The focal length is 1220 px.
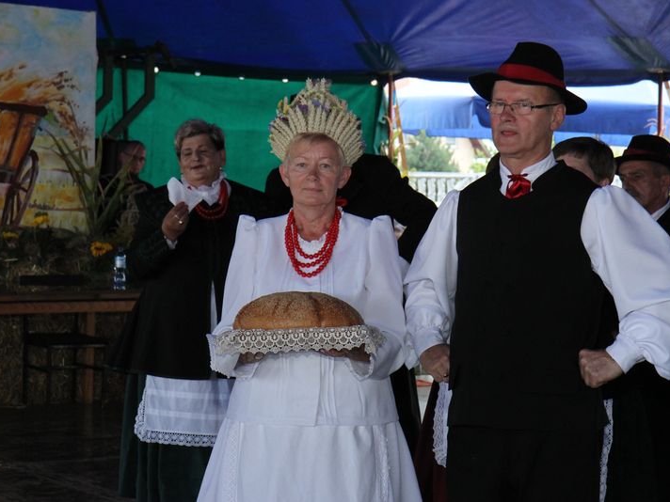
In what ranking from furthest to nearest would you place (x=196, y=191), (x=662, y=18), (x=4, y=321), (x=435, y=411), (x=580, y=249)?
(x=662, y=18) → (x=4, y=321) → (x=196, y=191) → (x=435, y=411) → (x=580, y=249)

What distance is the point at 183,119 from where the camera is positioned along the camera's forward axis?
11.2 metres

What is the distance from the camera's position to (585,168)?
170 inches

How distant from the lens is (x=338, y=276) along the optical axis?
352 centimetres

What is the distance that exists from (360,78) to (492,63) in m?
1.35

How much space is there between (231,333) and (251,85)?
8.66 m

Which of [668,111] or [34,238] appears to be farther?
[668,111]

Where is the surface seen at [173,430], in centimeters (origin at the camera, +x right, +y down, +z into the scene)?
(-62, 69, 469)

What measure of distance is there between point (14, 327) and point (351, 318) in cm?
620

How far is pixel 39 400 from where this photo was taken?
8.94 m

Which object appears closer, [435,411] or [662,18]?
[435,411]

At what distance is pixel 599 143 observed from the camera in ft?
14.8

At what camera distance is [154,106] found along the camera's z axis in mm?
11094

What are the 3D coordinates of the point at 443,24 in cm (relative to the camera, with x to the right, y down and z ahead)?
(100, -208, 1123)

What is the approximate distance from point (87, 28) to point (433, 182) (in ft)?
37.9

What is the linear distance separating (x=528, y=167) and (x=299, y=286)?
767mm

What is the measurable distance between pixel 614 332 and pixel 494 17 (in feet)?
27.2

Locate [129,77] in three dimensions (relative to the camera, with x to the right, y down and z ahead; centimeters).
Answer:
(-184, -155, 1094)

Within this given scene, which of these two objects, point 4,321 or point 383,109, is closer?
point 4,321

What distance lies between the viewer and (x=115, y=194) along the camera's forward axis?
9.41 meters

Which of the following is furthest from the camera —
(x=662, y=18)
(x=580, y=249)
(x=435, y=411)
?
(x=662, y=18)

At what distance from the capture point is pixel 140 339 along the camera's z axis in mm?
4742

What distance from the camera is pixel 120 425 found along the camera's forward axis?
8102 millimetres
